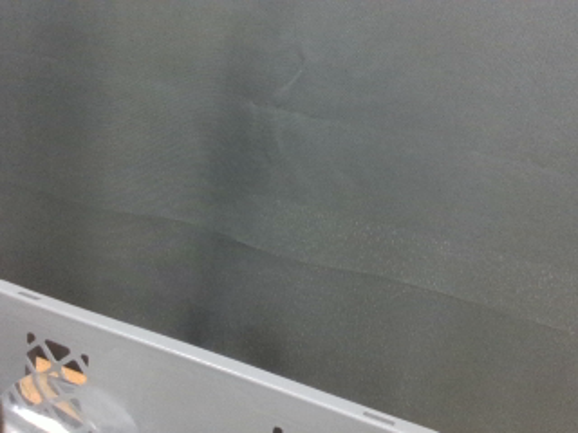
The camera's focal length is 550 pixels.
I want to know how far point x=374, y=327 is from the camera. It's 51.3 centimeters away.
Estimate the true distance between point x=326, y=370 and point x=239, y=159. I get 21.9 centimeters.
Estimate, in the real 3D scene, the distance from point x=257, y=27 to point x=139, y=130. Approximately 15.5 centimeters.
Judging by depth only, is point x=83, y=408 nearer to the viewer than point x=139, y=130? yes
From where this photo was taken, how far away is point x=239, y=159? I'd say 51.8 centimeters.
Please tell me the depth of point x=326, y=370 as seen from the camera. That's 53.4 centimeters.
Under 30 centimeters from the camera, point x=257, y=27? no
